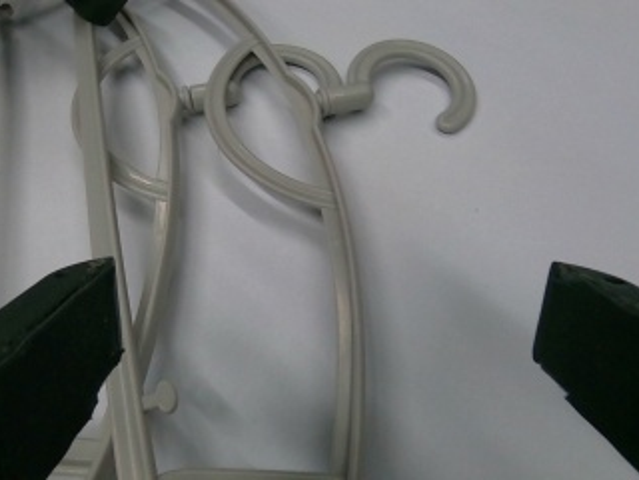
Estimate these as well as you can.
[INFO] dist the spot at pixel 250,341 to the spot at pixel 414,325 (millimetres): 61
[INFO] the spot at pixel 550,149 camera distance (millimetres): 210
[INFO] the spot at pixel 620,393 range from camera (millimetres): 75
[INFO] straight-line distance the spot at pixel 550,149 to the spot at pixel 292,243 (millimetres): 129
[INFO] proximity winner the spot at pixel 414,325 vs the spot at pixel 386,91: spot at pixel 414,325
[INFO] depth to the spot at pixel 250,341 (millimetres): 160
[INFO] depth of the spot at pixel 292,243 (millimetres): 183
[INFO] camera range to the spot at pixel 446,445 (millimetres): 143
